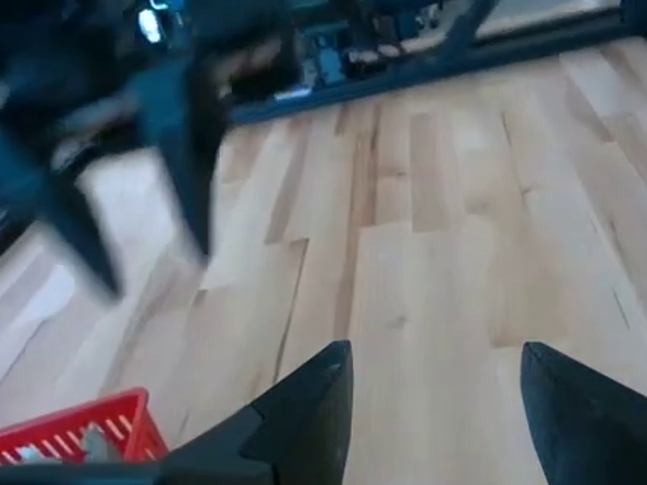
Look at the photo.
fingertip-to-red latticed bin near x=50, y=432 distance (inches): 9.3
